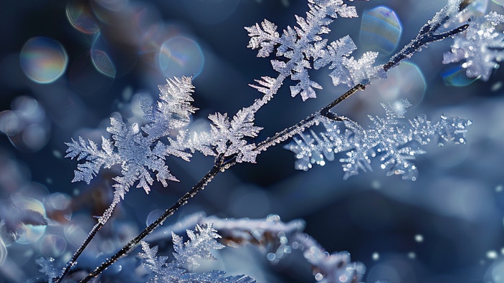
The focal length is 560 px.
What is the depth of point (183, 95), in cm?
5.0
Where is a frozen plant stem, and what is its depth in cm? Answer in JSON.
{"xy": [226, 165], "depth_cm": 5.0}
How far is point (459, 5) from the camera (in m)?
0.049
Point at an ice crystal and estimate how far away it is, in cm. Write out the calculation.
Position in the image: (376, 142)
Edge pixels: (289, 149), (465, 130)
Apparent span = √((465 - 289)² + (149 - 130)²) = 177 px
Real span ≈ 1.6 cm
Distance = focal length · real span / apparent span = 560 · 1.6 / 177 = 5.1 cm
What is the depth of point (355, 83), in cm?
4.9
